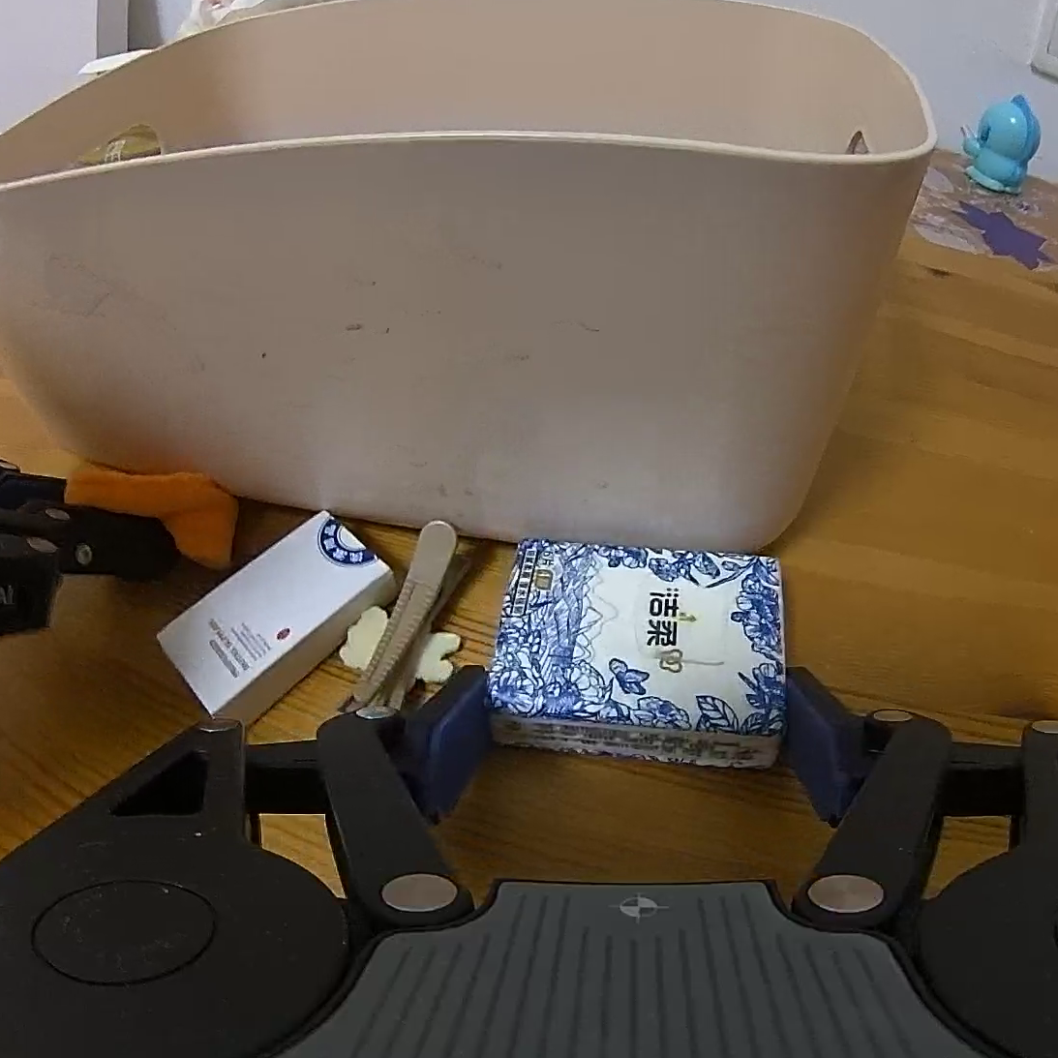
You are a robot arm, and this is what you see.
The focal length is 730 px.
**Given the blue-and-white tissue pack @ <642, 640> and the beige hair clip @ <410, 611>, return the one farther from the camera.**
beige hair clip

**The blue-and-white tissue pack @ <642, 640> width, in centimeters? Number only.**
5.6

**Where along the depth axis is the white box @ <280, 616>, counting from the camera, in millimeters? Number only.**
157

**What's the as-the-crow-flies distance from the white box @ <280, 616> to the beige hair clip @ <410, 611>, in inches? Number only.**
1.3

